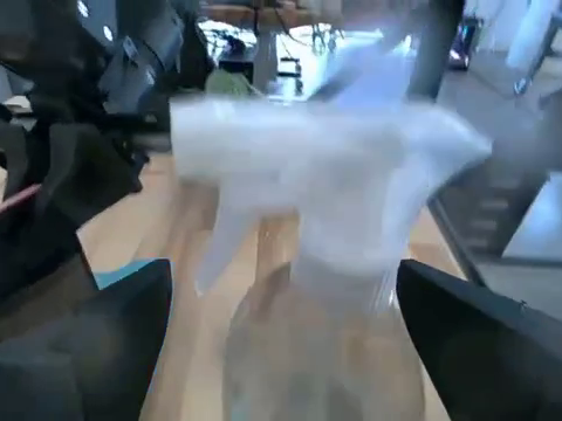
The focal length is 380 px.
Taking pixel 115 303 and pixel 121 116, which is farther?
pixel 121 116

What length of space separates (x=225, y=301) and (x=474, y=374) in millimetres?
309

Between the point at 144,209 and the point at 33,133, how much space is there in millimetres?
264

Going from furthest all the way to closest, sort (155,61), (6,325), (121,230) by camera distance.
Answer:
(121,230) > (155,61) > (6,325)

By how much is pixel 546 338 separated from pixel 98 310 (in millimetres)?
79

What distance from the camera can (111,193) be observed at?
224 mm

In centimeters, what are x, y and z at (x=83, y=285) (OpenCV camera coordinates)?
(-13.3, 5.1, 24.5)

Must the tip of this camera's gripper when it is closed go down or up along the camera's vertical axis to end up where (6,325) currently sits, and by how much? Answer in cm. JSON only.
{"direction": "down", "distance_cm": 4.0}

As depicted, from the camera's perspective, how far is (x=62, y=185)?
7.77 inches

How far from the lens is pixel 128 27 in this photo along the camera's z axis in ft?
0.76

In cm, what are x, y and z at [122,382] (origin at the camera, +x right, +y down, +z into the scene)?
(-3.2, 3.4, 7.3)

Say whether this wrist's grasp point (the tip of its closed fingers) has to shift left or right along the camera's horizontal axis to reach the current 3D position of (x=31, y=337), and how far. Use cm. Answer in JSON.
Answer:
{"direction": "left", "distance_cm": 4.4}

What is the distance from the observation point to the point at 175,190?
0.52 metres

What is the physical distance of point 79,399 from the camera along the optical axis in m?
0.06

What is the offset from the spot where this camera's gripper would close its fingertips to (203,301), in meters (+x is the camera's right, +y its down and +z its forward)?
(-0.078, 0.068, 0.254)

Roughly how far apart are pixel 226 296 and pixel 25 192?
0.22 m

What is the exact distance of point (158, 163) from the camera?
57.6 centimetres

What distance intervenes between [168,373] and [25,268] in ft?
0.50

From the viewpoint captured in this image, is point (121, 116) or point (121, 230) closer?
point (121, 116)

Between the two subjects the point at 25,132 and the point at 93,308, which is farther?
the point at 25,132

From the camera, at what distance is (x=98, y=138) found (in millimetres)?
200

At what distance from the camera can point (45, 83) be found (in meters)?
0.21

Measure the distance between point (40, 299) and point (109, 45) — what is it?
154 mm

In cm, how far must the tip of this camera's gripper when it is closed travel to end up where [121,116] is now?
16.5

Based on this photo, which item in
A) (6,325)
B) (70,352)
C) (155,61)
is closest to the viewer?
(70,352)

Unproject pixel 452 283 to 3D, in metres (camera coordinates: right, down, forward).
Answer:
(0.039, 0.017, 0.090)

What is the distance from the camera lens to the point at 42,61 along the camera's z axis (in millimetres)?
189
